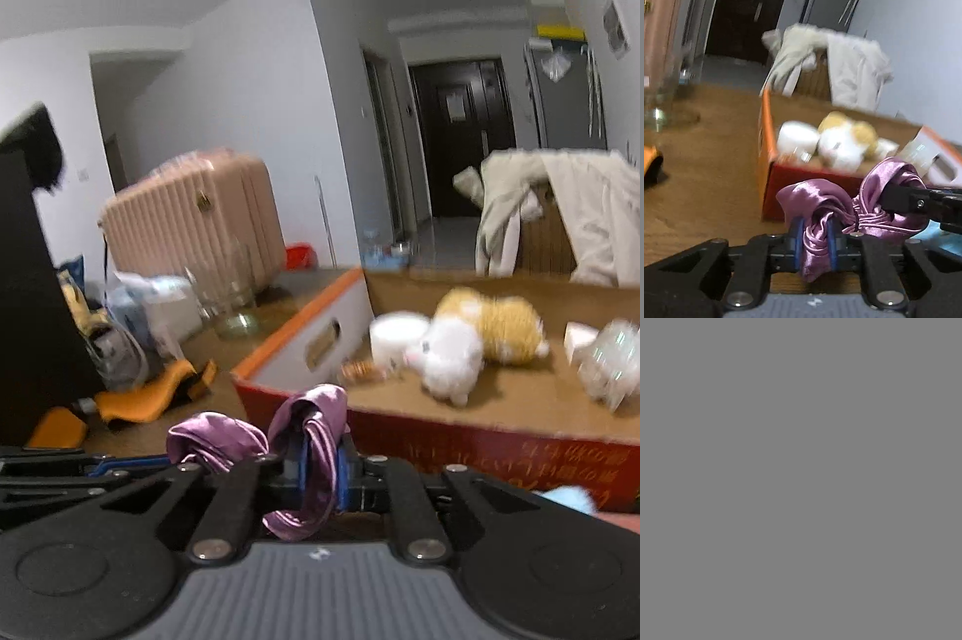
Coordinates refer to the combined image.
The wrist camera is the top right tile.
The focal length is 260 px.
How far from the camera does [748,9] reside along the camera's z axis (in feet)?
12.802

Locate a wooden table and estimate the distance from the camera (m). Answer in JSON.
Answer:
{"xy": [696, 171], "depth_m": 0.290}

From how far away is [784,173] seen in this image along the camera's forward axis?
0.226 meters

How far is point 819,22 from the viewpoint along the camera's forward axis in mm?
2696

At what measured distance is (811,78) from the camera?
1.095 meters

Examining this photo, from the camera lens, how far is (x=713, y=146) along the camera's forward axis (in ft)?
1.147

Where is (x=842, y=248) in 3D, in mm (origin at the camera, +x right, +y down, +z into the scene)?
(16, 36, 101)

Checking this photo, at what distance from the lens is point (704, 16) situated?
3594 mm

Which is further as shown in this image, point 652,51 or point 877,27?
point 877,27

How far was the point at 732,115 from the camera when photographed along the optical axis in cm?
45.4

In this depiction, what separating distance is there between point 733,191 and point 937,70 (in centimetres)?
138.7

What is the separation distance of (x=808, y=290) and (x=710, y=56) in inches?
187.85

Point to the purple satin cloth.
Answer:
[851, 206]

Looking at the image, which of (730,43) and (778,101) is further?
(730,43)

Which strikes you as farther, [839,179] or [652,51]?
[652,51]

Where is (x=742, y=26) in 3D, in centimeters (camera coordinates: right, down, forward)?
(-108.1, -232.9, 404.6)

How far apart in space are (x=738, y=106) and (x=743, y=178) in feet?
0.798

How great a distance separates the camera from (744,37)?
13.618ft

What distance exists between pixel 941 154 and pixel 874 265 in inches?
16.67
